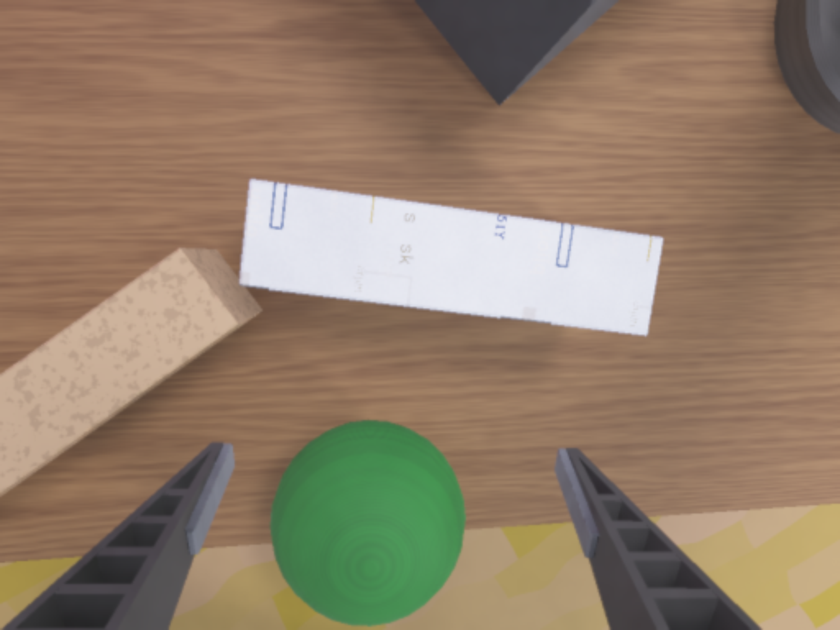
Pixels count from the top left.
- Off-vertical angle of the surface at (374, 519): 67 deg
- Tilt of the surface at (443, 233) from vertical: 90 deg
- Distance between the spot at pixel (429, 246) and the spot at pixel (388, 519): 3.2 inches
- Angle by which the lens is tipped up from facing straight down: 8 deg
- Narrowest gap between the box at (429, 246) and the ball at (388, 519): 1.7 inches
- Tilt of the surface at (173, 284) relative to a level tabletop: 0 deg
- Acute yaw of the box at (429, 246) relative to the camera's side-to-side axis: 7 deg
